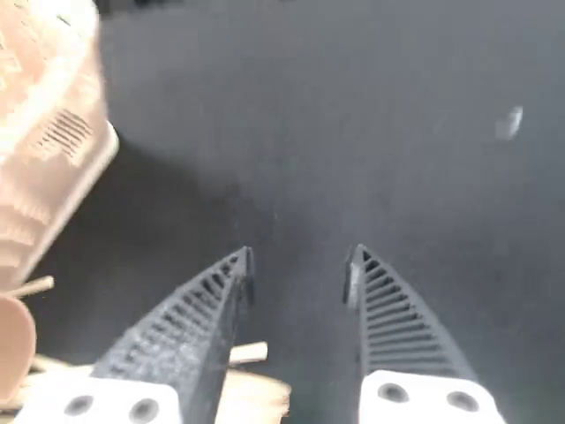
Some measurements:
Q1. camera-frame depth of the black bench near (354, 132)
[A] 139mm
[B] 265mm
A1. B

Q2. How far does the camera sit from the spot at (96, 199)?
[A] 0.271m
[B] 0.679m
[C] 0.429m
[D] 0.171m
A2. A

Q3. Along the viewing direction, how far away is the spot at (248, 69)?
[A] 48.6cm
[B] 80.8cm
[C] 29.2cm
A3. C

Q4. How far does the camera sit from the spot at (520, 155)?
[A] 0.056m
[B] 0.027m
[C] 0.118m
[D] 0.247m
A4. D

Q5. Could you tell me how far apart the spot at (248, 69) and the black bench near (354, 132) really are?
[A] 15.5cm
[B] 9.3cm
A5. B

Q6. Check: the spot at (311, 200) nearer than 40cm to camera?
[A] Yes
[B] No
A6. A

